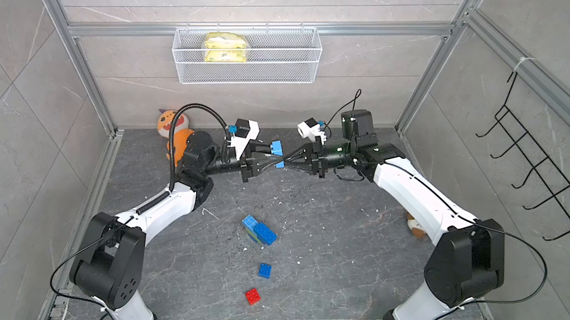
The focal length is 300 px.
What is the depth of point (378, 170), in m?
0.599
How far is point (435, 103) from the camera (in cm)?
107.9
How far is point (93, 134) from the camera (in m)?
1.187
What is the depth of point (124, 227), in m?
0.493
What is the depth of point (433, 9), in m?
0.911
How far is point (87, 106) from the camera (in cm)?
110.0
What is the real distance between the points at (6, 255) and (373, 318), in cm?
93.2
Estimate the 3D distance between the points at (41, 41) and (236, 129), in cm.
64.6
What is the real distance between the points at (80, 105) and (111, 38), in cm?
26.4
